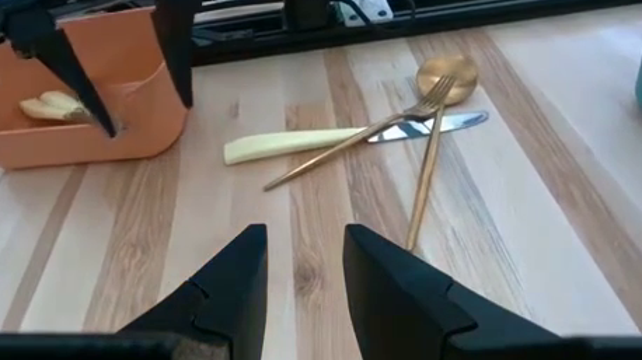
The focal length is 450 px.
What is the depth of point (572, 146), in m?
0.33
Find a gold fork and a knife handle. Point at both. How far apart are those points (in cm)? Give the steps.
Gold fork: pixel (424, 108), depth: about 38.4 cm
Knife handle: pixel (247, 149), depth: about 37.4 cm
Difference in the image plane: about 15.3 cm
Depth difference = 38.4 - 37.4 = 1.0 cm
Distance = sqrt(difference in the image plane^2 + depth difference^2) = sqrt(15.3^2 + 1.0^2) = 15.3 cm
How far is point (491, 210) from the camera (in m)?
0.30
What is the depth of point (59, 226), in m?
0.35
